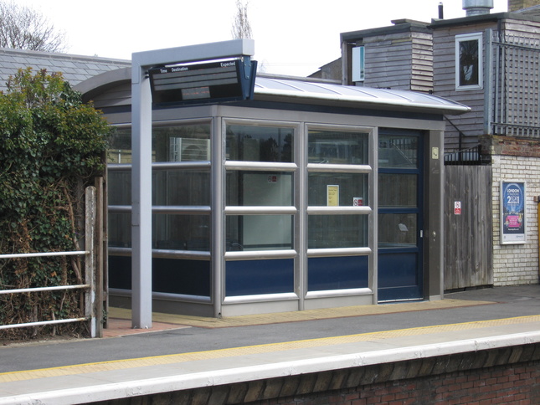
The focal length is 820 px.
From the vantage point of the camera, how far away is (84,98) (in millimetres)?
11875

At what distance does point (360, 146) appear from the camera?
1207 cm

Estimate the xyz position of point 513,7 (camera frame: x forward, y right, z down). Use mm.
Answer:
(27984, 8362, -6710)

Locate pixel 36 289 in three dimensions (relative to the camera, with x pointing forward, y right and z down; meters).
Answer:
(8.27, -2.37, 0.88)

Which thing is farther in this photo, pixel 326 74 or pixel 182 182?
pixel 326 74

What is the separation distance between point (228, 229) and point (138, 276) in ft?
5.31

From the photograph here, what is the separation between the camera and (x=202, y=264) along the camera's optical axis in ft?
35.1

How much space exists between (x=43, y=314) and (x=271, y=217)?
12.0 ft

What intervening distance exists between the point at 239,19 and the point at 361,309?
3399cm

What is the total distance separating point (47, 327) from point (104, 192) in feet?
5.18

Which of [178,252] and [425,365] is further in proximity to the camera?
[178,252]

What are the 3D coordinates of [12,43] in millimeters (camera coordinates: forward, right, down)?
(39469, -12442, -7721)

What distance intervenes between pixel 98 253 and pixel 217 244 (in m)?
2.02

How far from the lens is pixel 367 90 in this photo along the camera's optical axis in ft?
40.8

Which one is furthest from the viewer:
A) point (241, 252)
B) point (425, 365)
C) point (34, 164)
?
point (241, 252)

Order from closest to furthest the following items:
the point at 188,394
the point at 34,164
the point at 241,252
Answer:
1. the point at 188,394
2. the point at 34,164
3. the point at 241,252

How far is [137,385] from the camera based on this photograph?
5.51 m

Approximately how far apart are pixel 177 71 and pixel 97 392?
5039 mm

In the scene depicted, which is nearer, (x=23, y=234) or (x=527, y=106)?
(x=23, y=234)

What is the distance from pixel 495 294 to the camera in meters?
13.9

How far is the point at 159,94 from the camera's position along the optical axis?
9.70 m

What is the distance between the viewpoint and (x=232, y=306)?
10594 mm

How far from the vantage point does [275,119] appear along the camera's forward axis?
11.0 m
